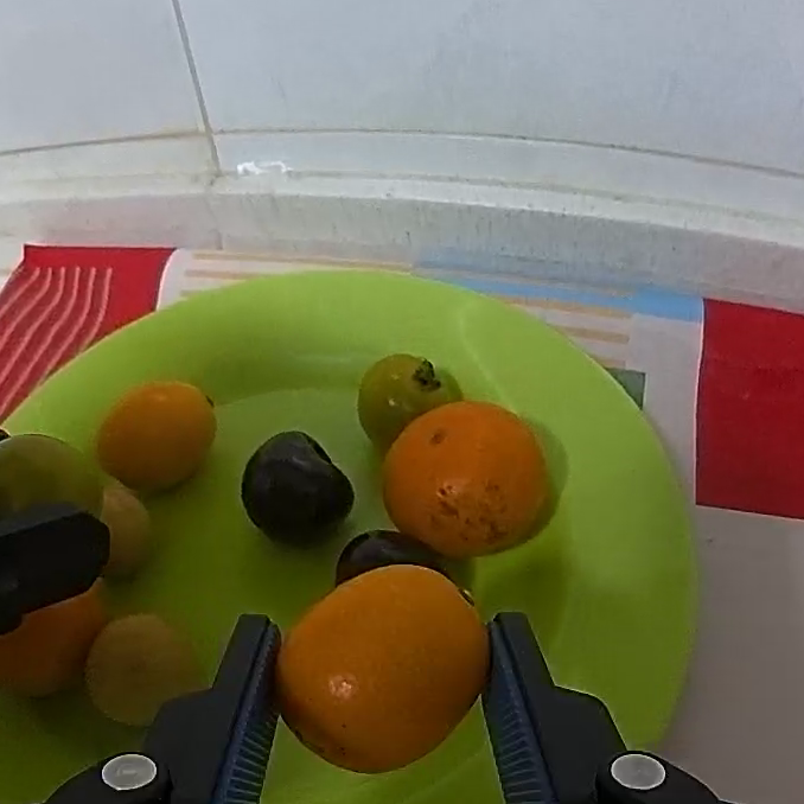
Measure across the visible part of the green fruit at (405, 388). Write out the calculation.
Physical size ~ 2.6 cm
Edge pixels: (360, 418), (437, 368)
Size in pixels = sqrt((437 - 360)**2 + (418 - 368)**2) = 92 px
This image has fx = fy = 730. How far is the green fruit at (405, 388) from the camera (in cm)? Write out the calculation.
Distance from the camera = focal length * physical size / size in pixels = 730 * 2.6 / 92 = 20.6 cm
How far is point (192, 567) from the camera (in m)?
0.197
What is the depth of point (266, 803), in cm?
15.2
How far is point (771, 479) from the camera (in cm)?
19.8
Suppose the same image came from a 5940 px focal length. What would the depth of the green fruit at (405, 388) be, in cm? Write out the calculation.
Distance from the camera = focal length * physical size / size in pixels = 5940 * 2.6 / 92 = 167.9 cm
